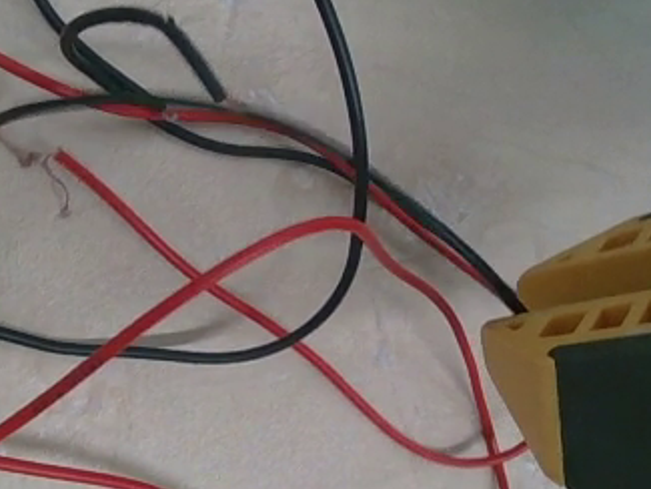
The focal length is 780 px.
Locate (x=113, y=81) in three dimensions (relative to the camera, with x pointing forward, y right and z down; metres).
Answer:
(0.208, -0.058, -0.044)

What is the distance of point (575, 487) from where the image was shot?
186mm

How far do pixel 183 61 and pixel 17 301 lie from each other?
8.5 cm

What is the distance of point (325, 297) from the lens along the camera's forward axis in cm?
24.6

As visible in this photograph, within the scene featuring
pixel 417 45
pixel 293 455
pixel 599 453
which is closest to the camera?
pixel 599 453

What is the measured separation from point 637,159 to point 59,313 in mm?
268

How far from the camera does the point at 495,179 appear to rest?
0.988ft

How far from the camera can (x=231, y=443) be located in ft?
0.72

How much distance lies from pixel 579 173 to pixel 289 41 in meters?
0.15

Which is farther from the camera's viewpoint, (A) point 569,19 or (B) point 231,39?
(A) point 569,19

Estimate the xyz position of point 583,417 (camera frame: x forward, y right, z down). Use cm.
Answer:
(17.5, 5.5, 3.7)

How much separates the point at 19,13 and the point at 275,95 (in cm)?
8.1

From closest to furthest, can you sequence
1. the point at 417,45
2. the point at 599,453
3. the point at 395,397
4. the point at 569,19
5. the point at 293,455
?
the point at 599,453
the point at 293,455
the point at 395,397
the point at 417,45
the point at 569,19

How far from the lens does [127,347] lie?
8.01 inches

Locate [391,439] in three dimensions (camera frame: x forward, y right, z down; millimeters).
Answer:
(257, 21, 63)

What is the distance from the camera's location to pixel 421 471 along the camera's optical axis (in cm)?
26.4

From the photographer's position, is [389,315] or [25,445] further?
[389,315]

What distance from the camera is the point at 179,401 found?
212 millimetres

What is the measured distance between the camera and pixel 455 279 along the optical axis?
0.28 meters

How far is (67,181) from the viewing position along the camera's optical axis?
0.20 m

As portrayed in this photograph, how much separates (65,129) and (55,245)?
1.22 inches

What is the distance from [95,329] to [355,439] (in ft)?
0.31

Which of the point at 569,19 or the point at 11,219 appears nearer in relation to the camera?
the point at 11,219
